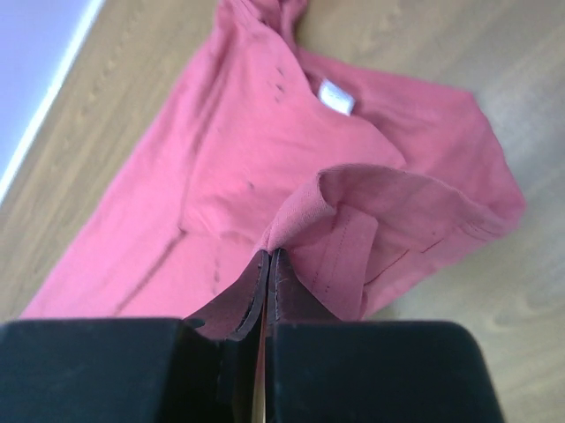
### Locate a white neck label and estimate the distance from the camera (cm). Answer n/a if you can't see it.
(336, 95), 25.6 cm

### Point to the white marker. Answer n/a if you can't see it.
n/a

